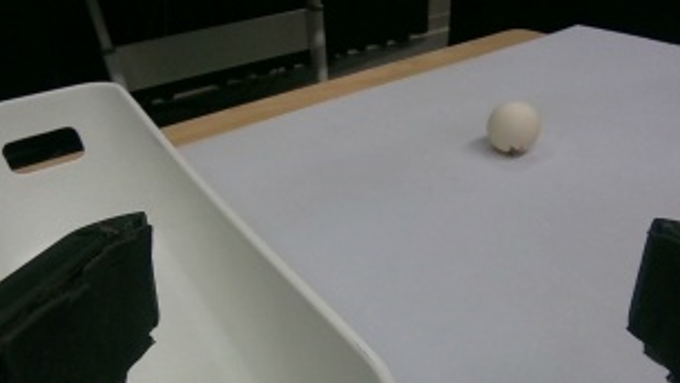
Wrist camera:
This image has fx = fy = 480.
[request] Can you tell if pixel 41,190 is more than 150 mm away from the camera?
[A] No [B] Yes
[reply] [B] Yes
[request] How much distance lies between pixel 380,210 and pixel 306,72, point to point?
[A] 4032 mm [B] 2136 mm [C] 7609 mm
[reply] [B] 2136 mm
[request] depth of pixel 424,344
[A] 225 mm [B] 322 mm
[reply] [A] 225 mm
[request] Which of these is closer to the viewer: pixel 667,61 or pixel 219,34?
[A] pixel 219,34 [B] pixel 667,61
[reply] [B] pixel 667,61
